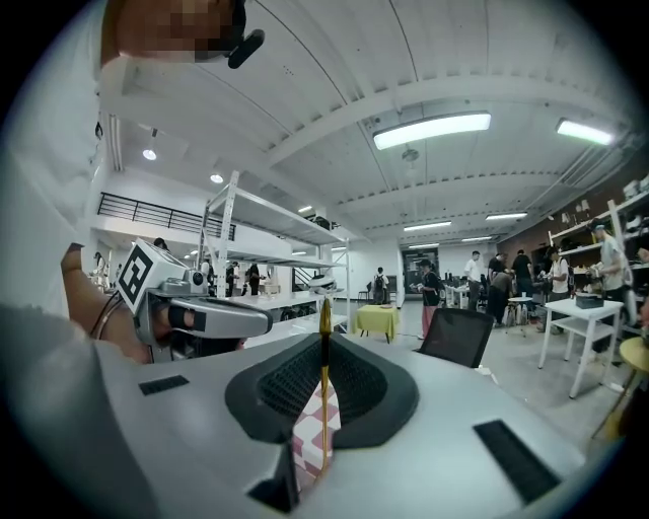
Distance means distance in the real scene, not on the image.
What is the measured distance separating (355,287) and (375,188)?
13.337ft

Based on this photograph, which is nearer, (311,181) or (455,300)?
(311,181)

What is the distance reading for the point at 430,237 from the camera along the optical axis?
5328mm

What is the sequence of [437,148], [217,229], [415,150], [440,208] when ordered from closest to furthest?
[415,150] < [437,148] < [440,208] < [217,229]

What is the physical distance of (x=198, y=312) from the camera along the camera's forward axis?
0.402 ft

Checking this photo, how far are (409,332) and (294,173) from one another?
390.1cm

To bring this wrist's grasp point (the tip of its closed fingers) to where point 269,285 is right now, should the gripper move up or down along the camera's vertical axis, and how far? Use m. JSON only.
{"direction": "down", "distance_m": 0.778}

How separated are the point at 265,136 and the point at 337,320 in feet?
8.846

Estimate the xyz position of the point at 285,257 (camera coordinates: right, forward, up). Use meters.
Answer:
(-0.359, 1.375, 0.009)

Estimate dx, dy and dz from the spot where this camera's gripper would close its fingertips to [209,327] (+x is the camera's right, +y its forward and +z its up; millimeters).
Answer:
(-107, 16, -15)

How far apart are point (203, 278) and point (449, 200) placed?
435.8 cm

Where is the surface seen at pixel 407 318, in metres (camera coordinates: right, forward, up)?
(2.408, 4.006, -1.754)

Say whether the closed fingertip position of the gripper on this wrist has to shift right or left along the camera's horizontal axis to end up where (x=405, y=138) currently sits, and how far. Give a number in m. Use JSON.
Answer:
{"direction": "right", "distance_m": 0.803}

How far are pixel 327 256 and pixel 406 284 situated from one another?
15.028 feet

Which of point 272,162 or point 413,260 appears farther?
point 413,260

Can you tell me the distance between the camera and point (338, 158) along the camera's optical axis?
201.3cm

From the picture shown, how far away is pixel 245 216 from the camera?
144.5 cm

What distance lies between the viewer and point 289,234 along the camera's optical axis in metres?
2.157

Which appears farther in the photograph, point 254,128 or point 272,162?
point 272,162

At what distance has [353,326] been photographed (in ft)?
8.562

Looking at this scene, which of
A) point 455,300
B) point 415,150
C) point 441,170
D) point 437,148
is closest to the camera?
point 415,150

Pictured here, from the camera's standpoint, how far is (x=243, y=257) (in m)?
1.543

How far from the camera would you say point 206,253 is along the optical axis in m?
1.203

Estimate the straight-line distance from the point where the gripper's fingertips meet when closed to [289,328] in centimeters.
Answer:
182.1

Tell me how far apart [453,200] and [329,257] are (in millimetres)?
3255

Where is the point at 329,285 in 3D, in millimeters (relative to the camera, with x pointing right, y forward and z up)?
(59, 2097, -367)

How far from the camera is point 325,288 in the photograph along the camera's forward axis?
2.043 m
